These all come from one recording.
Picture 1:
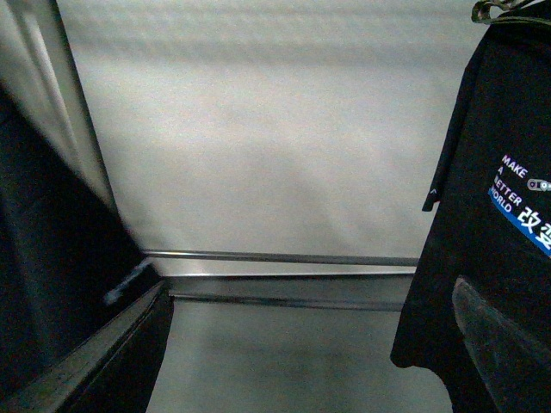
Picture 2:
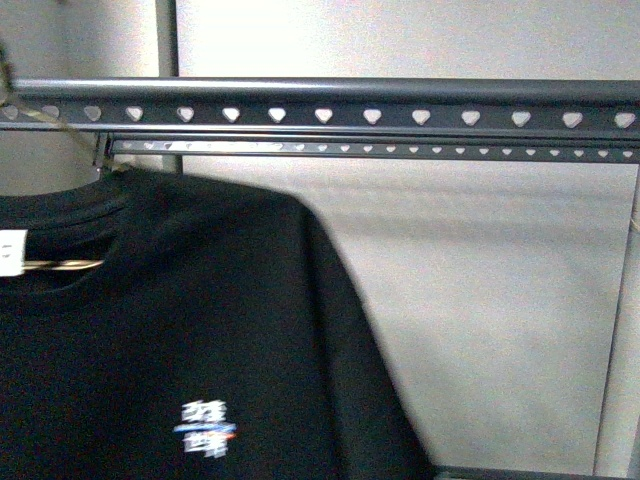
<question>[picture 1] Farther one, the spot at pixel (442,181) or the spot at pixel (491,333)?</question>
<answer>The spot at pixel (442,181).</answer>
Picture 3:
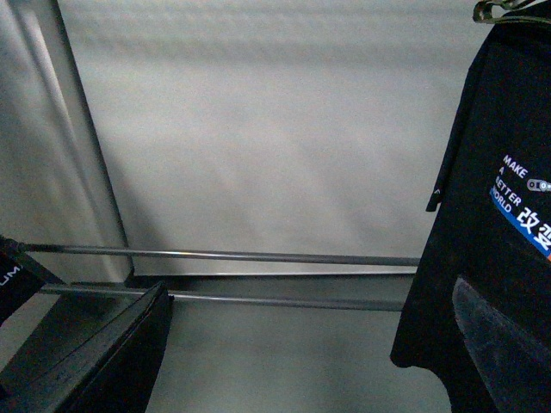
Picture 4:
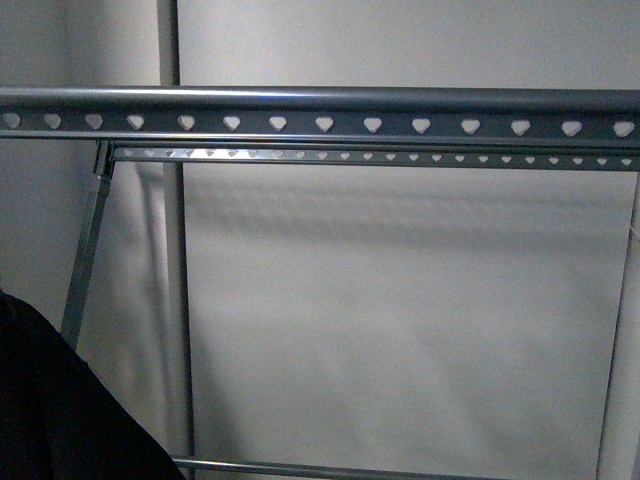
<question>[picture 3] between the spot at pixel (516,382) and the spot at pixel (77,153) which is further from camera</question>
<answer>The spot at pixel (77,153).</answer>
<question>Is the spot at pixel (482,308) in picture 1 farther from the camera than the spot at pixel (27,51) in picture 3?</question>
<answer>No.</answer>
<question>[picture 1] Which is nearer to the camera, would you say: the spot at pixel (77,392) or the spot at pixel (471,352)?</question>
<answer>The spot at pixel (77,392).</answer>
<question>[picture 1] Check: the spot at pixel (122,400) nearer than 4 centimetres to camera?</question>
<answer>No.</answer>
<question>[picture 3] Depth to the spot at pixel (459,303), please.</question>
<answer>9.7 centimetres.</answer>
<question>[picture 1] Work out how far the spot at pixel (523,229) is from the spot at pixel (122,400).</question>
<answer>58.1 centimetres.</answer>
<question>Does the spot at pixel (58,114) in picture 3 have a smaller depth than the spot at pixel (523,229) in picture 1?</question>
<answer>No.</answer>
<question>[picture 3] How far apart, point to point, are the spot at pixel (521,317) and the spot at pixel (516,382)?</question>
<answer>1.5 centimetres.</answer>
